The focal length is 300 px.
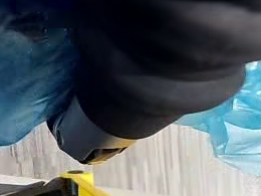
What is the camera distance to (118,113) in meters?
0.090

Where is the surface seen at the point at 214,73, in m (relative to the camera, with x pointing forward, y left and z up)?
(0.080, -0.020, 0.006)

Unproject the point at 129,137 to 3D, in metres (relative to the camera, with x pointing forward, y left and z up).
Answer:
(0.094, 0.001, -0.012)

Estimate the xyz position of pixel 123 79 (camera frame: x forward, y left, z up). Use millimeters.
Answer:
(81, 2, 5)

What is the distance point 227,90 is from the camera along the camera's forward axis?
87mm

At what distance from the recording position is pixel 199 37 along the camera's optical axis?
2.60 inches

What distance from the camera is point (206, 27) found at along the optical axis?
0.212 feet

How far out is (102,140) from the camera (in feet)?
0.312

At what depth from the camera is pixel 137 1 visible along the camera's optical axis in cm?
6.5

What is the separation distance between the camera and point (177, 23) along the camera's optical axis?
0.213 ft

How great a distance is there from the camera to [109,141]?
95 mm

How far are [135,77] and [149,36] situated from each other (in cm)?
1.4

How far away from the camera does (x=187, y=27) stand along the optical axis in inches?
2.55
